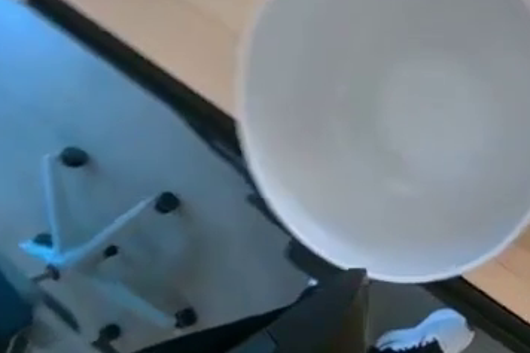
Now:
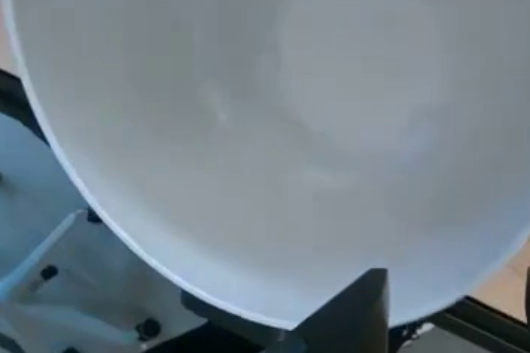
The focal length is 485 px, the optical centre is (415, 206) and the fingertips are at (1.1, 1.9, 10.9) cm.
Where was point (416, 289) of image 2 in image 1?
[422, 266]
